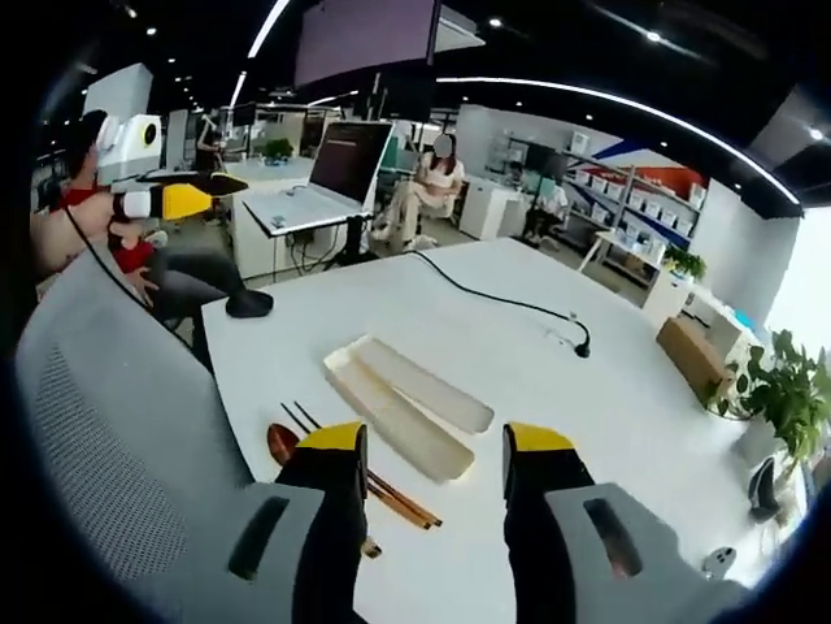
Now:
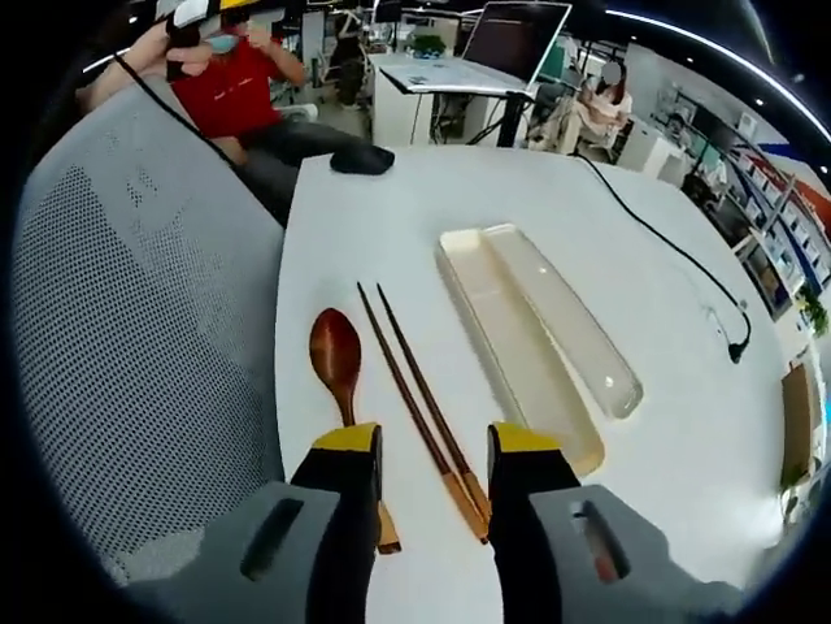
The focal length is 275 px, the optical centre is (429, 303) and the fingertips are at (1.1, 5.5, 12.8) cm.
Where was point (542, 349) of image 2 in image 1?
[413, 413]
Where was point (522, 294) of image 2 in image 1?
[386, 383]
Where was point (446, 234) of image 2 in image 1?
[326, 358]
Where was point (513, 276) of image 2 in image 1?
[377, 372]
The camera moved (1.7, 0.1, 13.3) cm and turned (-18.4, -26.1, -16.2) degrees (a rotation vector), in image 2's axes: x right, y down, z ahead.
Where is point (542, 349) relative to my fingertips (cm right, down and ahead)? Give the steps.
Match in image 1: (413, 413)
Lens distortion: too large to triangulate
Depth ≈ 21.1 cm
Right of the camera ≈ 9.3 cm
Down from the camera ≈ 3.8 cm
From the fingertips = (right, down, depth) − fingertips = (9.3, 3.8, 21.1) − (1.1, 5.5, 12.8) = (8.2, -1.7, 8.3) cm
Between the fingers? no
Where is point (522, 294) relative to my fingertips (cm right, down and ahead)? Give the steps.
Match in image 1: (386, 383)
Lens distortion: too large to triangulate
Depth ≈ 23.8 cm
Right of the camera ≈ 8.4 cm
Down from the camera ≈ -0.8 cm
From the fingertips = (right, down, depth) − fingertips = (8.4, -0.8, 23.8) − (1.1, 5.5, 12.8) = (7.3, -6.3, 11.0) cm
Between the fingers? no
